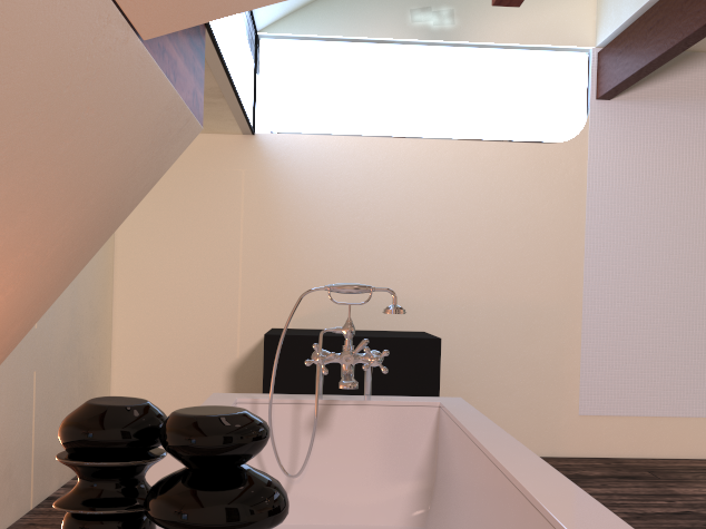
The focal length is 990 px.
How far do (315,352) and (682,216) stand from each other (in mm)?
3853

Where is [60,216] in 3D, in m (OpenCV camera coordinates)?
(-0.81, -0.13, 2.78)

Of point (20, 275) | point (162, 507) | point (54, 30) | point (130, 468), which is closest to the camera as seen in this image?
point (162, 507)

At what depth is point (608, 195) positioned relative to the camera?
19.7ft

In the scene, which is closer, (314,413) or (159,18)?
(159,18)

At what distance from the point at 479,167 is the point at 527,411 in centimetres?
152

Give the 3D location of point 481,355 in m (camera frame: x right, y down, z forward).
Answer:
(0.78, 0.56, 5.97)

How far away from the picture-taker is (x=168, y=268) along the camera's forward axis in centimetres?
592

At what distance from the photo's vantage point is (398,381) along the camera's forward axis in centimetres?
483

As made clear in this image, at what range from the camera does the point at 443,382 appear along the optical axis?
595cm

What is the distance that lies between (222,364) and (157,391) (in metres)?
0.41

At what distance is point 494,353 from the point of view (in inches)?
235

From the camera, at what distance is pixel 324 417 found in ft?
9.90

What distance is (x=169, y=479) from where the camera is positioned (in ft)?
3.49

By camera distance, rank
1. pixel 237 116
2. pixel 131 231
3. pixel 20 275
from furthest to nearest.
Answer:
pixel 131 231 → pixel 237 116 → pixel 20 275

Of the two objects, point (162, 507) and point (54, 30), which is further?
point (54, 30)

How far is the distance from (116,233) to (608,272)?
2975 mm

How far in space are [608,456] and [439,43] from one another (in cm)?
273

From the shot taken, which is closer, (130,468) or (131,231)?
(130,468)

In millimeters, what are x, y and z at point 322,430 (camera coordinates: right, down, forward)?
(-94, 509, 3009)

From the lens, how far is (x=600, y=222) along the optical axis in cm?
601

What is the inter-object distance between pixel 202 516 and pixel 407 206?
5025 millimetres

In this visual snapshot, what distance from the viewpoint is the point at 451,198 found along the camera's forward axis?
5.99 m
